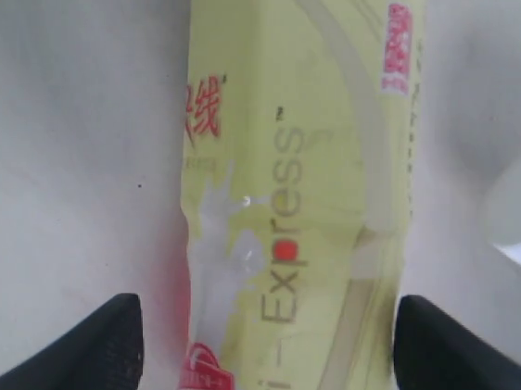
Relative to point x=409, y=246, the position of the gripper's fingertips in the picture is lower.
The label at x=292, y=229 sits 4.0 in from the camera.
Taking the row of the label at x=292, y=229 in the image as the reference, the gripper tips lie below it.
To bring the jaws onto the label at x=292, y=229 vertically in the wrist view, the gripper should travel 1.2 in up.
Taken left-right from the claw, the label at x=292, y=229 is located 0.2 in right.
